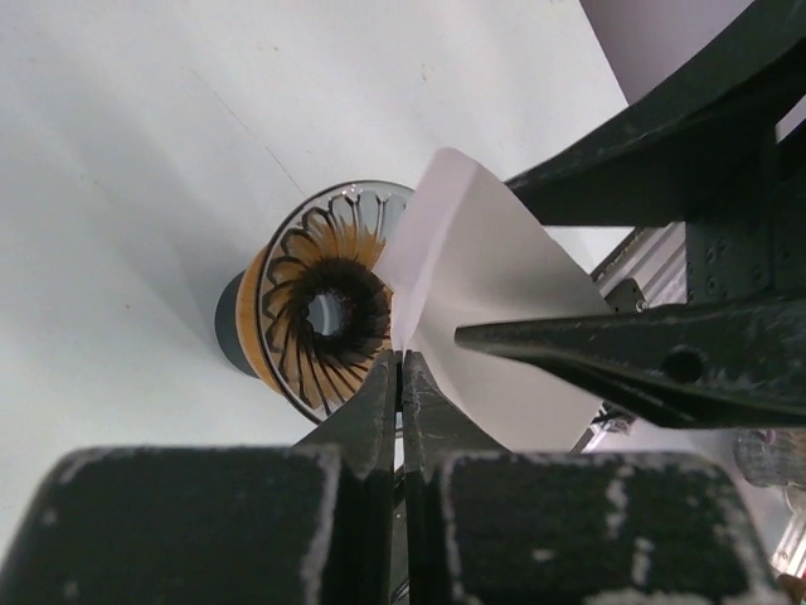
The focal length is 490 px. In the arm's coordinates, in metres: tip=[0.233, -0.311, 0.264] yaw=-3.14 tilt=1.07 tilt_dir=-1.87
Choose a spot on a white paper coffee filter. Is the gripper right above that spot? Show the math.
White paper coffee filter: pixel (485, 284)
Spot straight below the gripper: (314, 363)
Offset right in the image ≈ 0.028 m
Offset up in the image ≈ 0.026 m
Image right, in the arm's axes = (cos(yaw), sin(yaw)) = (cos(-3.14), sin(-3.14)) = (-1.000, -0.002)
Image up, in the arm's axes = (-sin(yaw), cos(yaw)) = (0.002, -1.000)
Move = offset right × image right + offset up × image up = 0.028 × (-1.000, -0.002) + 0.026 × (0.002, -1.000) = (-0.028, -0.026) m
Goal = tip + move = (0.233, -0.311) + (-0.028, -0.026) = (0.205, -0.337) m
Distance to move = √((-0.028)² + (-0.026)²) = 0.038 m
Lined up (within 0.02 m)? 0.038 ≥ 0.02, so no
